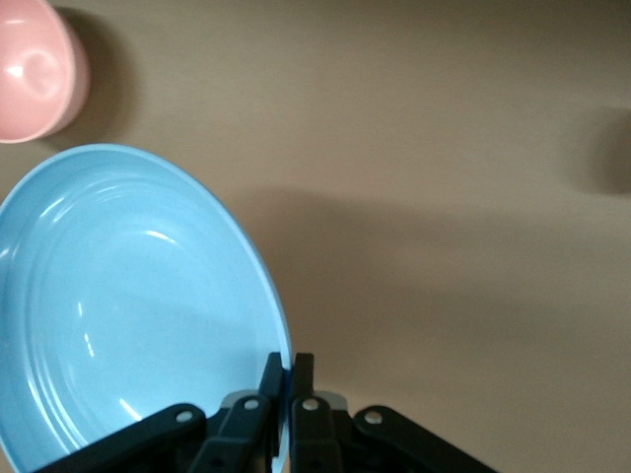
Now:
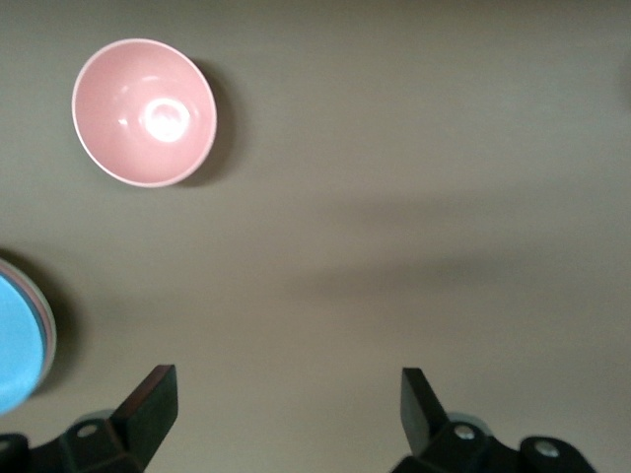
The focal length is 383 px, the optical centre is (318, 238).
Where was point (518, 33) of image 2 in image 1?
[453, 62]
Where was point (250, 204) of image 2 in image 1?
hidden
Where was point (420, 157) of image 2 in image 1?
[317, 177]
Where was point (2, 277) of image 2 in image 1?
out of view
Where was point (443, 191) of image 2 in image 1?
[335, 221]
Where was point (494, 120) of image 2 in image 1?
[408, 155]
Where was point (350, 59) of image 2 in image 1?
[257, 50]
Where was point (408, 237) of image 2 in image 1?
[288, 262]
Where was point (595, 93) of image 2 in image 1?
[531, 150]
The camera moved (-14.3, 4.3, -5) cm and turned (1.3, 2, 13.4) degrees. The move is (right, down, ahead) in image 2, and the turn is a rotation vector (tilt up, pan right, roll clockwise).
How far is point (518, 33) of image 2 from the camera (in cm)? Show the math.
Same point in image 1: (453, 62)
Lens distortion: small
Without the rotation = (453, 62) rotated by (-1.3, -2, -13.4) degrees = (395, 50)
Shift in x = 395 - 518 = -123 px
Pixels from centre = 395 - 318 = 77 px
Depth = (focal length * move right - pixels from centre * move ahead) / shift = (383 * (-14.3) - 77 * (-5)) / (-123) = (-5476.9 - (-385)) / (-123) = -5091.9 / (-123) = 41.4 cm
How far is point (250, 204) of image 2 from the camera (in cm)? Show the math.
Same point in image 1: hidden, so can't triangulate
Estimated depth ~ 43.8 cm
